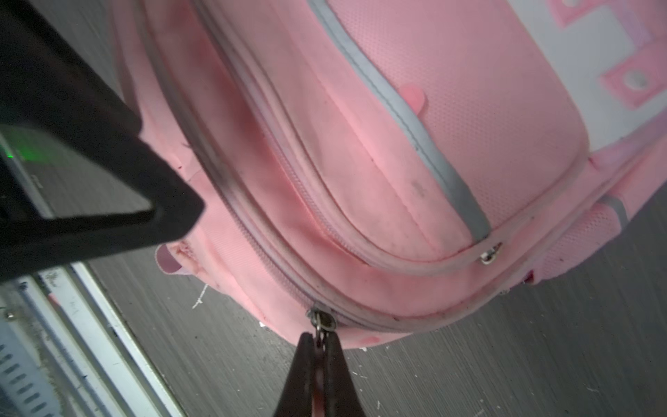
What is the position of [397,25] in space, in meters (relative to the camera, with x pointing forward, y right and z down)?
(0.118, 0.039, -0.087)

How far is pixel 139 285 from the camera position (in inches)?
9.24

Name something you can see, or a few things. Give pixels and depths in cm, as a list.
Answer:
- pink bag (415, 144): 10.9 cm
- student bag (360, 162): 10.9 cm

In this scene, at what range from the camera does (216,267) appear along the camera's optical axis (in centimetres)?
12.5

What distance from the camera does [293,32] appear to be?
0.11 m

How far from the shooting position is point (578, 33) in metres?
0.13

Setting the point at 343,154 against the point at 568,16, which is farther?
the point at 568,16

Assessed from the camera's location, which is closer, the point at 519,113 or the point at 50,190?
the point at 519,113

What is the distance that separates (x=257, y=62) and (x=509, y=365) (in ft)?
1.17

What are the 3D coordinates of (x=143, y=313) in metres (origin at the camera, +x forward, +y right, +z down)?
(0.237, -0.180, 0.099)

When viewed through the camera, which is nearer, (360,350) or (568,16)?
(568,16)

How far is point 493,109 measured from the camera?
0.12 metres

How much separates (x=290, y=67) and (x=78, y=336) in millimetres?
317

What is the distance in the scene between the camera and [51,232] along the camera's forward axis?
0.06 metres

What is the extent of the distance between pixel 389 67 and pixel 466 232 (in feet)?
0.28

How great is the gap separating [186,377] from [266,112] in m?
0.27

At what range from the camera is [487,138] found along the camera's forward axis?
0.12m

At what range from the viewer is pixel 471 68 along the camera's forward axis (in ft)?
0.40
